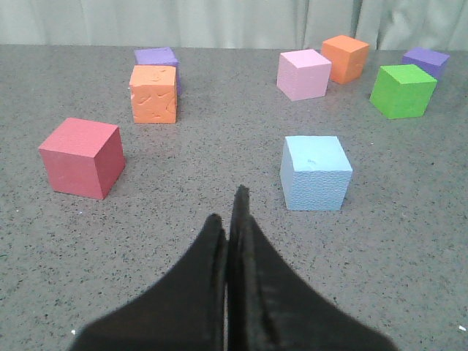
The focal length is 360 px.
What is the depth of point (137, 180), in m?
0.423
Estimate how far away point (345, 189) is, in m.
0.378
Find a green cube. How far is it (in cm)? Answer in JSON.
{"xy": [404, 88], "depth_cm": 52.3}
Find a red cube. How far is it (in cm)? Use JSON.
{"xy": [82, 153], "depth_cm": 36.1}
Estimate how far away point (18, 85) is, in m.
0.587
